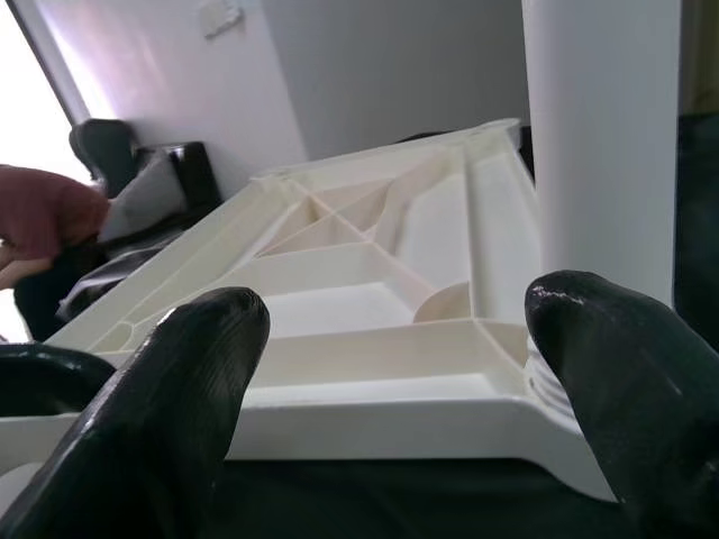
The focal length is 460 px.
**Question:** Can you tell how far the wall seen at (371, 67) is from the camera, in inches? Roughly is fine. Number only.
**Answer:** 32

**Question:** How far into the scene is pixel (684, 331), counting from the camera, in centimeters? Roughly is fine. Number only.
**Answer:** 7

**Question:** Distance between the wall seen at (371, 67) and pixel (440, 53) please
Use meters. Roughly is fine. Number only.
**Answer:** 0.13

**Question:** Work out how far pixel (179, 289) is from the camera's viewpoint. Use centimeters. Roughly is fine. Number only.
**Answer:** 36

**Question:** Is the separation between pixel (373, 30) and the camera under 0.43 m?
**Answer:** No

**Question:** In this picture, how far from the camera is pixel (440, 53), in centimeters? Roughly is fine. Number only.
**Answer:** 78

